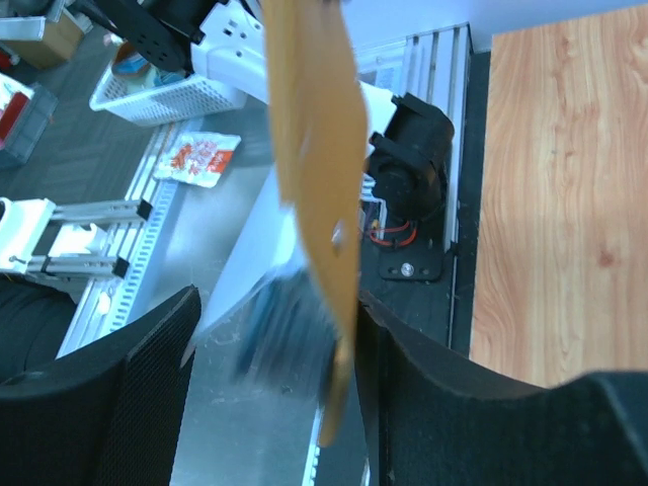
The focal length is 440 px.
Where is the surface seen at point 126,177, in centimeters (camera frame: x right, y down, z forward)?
(-107.9, -35.6, 229.4)

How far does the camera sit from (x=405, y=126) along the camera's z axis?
41.5 cm

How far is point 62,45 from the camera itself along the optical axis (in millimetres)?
3428

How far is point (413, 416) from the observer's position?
0.250ft

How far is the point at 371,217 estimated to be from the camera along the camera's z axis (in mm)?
544

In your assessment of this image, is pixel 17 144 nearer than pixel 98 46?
Yes

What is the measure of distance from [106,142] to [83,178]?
273mm

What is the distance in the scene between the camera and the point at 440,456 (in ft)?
0.210

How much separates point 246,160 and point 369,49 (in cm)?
26.9

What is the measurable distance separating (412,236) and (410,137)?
13.6cm

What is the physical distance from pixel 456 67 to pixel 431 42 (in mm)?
72

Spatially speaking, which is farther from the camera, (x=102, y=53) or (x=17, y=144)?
(x=102, y=53)

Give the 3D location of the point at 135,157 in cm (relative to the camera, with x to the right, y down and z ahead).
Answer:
(-105.5, -47.8, 235.3)

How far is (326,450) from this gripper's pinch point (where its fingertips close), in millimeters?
349

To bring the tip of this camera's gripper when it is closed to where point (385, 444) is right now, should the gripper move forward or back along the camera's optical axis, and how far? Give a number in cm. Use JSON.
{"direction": "back", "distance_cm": 5.1}

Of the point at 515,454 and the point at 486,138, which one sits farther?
the point at 486,138

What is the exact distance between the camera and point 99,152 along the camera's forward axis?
8.359 ft

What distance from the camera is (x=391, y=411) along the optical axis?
3.63 inches

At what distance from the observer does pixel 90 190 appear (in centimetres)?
237.8

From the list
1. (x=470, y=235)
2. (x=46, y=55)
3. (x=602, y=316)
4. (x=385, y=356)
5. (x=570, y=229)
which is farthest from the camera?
(x=46, y=55)

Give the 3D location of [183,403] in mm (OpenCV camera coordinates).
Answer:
(-41, 47, 124)

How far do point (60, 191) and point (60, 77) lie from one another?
59.08 inches

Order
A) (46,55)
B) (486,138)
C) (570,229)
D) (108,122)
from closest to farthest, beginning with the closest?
(570,229) → (486,138) → (108,122) → (46,55)

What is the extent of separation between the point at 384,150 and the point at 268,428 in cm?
31.8

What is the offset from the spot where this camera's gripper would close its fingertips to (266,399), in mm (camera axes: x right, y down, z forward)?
(-49, 159, 343)

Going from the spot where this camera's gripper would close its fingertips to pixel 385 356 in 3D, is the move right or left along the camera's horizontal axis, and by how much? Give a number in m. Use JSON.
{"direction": "right", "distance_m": 0.030}

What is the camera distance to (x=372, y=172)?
0.434m
